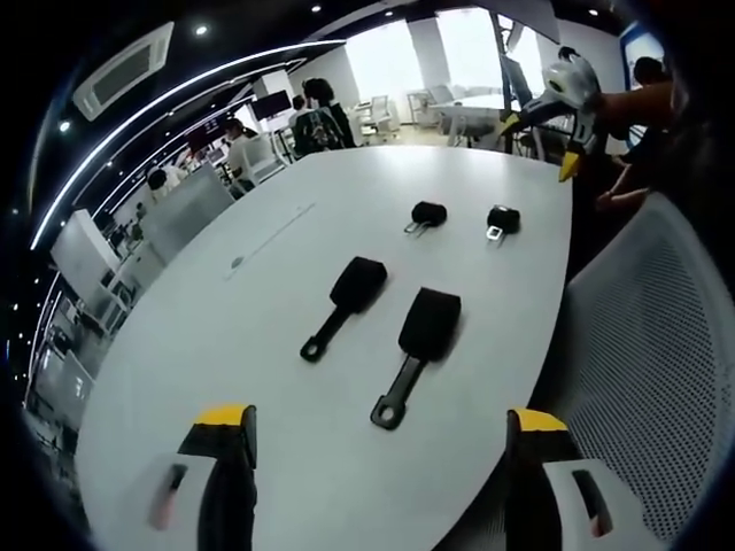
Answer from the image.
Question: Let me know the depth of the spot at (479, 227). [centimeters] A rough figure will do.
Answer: About 36 cm.

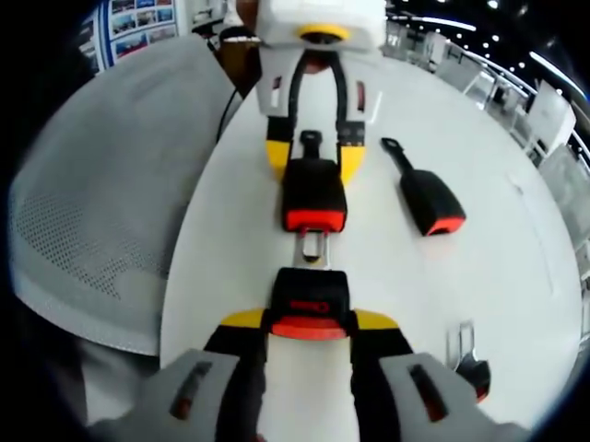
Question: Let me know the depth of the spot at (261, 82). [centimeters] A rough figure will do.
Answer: About 12 cm.

